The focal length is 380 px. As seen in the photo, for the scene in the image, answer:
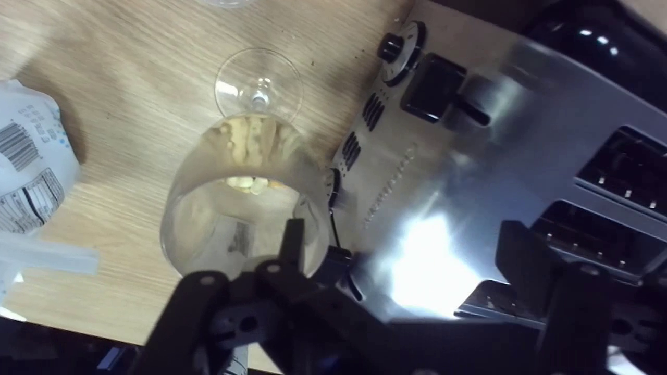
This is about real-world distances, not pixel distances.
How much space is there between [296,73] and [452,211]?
0.655 feet

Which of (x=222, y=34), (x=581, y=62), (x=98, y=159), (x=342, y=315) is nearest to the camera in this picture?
(x=342, y=315)

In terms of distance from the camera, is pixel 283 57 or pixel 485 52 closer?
pixel 485 52

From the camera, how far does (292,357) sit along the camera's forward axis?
0.329ft

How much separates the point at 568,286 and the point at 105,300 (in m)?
0.51

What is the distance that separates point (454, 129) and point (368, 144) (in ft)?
0.33

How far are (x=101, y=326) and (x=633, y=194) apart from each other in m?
0.57

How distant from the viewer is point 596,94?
188mm

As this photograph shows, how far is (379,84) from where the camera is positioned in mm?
343

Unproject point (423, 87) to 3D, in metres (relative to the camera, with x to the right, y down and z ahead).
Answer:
(0.048, -0.054, 0.204)

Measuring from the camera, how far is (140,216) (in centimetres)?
40.5

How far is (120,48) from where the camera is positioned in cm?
31.5

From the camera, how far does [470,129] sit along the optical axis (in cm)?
20.8

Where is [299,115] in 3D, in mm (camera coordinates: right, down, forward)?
(-33, -72, 371)

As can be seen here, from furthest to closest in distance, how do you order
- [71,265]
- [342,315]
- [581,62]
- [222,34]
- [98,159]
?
[98,159] → [222,34] → [71,265] → [581,62] → [342,315]

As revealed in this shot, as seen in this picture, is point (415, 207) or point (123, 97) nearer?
point (415, 207)

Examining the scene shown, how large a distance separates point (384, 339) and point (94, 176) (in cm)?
38.4

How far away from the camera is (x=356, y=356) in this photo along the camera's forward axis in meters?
0.08

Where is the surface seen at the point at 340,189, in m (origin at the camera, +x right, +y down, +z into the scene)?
(0.005, 0.000, 0.329)

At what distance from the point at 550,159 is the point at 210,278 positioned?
0.19 metres

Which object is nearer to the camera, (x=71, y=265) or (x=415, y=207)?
(x=415, y=207)

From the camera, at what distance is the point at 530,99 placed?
194mm

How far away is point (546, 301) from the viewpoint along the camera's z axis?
0.428 feet
